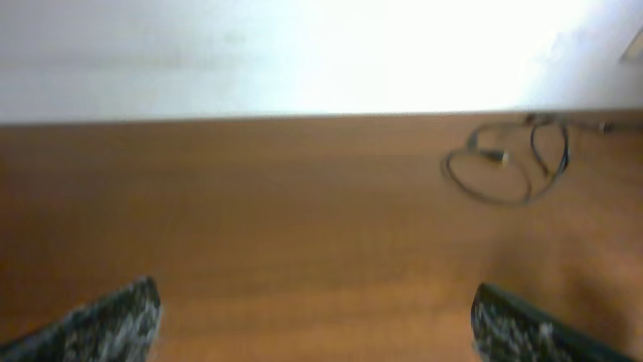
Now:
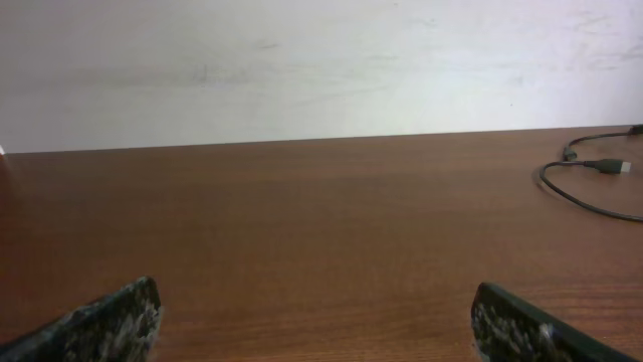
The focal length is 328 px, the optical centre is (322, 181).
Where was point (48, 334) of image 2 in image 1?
on the gripper
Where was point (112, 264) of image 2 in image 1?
[119, 238]
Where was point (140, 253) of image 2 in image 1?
[139, 228]
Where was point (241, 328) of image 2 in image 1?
[222, 284]
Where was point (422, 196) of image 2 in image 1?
[354, 179]
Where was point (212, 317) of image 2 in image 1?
[201, 277]
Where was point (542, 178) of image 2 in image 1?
[447, 165]
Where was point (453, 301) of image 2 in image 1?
[360, 263]
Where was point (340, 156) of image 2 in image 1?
[294, 136]
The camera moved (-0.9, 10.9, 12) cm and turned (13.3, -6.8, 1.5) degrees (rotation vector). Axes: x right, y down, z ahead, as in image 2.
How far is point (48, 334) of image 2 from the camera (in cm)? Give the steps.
In image 1: it moves with the camera, so can't triangulate
Estimated depth ≈ 6.1 cm
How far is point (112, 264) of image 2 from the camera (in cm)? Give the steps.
In image 1: (119, 238)
Lens distortion: small
Corrected for the turn = (119, 238) rotated by (-13.3, 6.8, -1.5) degrees = (160, 320)
Disparity in y = 320 - 264 = 56 px
Pixels from centre = 320 - 181 = 139 px
Depth = (focal length · move down - pixels from centre · move ahead) / disparity = (328 · 10.9 - 139 · 12) / 56 = (3575.2 - 1668) / 56 = 1907.2 / 56 = 34.1 cm
